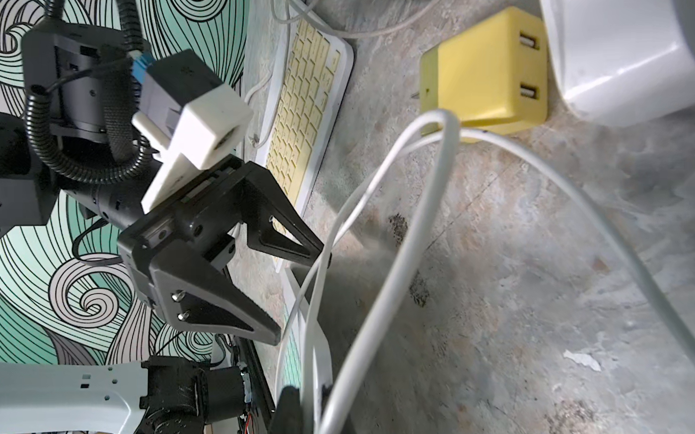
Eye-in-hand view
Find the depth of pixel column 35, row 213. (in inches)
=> Its depth is about 8.2 in.
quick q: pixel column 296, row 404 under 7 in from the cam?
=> Yes.
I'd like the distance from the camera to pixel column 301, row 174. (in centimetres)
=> The camera is 32.8 cm from pixel column 301, row 174.
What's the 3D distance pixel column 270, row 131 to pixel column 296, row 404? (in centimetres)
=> 35.2 cm
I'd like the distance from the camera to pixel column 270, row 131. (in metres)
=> 0.397 m, roughly.
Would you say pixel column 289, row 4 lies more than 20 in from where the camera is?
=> No.
